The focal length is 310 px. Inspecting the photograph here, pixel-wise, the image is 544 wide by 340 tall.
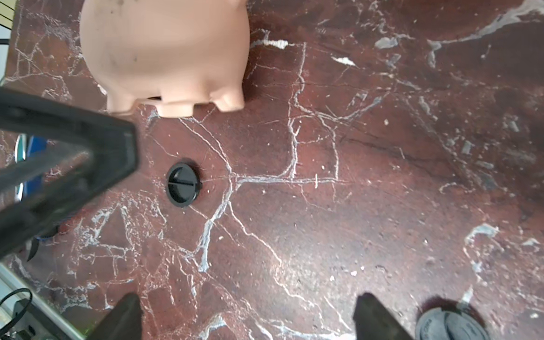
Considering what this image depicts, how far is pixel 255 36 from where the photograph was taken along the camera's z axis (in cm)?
24.0

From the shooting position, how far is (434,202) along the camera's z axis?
0.20 meters

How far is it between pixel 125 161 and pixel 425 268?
0.18 m

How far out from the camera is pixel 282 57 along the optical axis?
23.2 cm

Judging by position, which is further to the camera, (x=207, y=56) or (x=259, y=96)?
(x=259, y=96)

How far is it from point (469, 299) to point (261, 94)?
17.4 centimetres

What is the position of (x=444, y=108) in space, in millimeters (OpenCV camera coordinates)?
(101, -35, 192)

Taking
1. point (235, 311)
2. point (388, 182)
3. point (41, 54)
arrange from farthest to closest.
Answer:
point (41, 54) > point (235, 311) > point (388, 182)

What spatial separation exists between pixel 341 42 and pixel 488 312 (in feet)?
0.56

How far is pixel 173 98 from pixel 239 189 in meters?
0.10

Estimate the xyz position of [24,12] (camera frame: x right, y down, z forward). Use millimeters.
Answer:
(-337, -199, 380)

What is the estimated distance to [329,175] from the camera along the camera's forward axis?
222mm

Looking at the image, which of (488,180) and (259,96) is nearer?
(488,180)

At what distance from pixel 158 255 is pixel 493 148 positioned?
26.3 centimetres

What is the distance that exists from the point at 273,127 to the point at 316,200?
0.06m

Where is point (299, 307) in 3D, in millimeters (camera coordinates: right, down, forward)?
(18, 88, 236)

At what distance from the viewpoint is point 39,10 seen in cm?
36.3

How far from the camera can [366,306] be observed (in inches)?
3.77

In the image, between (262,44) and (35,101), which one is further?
(262,44)

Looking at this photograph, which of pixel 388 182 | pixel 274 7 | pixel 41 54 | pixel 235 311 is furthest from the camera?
pixel 41 54

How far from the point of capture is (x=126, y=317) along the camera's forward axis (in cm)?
8.7

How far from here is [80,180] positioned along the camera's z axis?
8.6 centimetres

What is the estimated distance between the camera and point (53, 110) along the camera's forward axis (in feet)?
0.25
